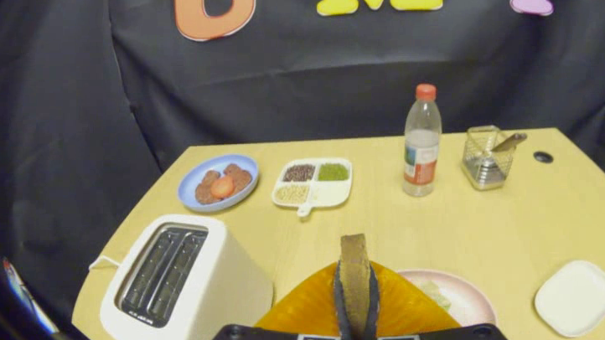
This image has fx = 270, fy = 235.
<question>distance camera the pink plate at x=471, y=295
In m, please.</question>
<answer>0.256 m.</answer>
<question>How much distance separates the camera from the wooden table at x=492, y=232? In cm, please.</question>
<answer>35.8 cm.</answer>
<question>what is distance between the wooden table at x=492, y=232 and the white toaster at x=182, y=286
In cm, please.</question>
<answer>45.1 cm.</answer>
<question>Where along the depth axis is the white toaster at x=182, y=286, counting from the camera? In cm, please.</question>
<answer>21.3 cm.</answer>
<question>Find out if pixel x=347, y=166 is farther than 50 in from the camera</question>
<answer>Nope.</answer>
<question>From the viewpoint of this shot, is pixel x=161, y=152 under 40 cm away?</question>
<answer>Nope.</answer>
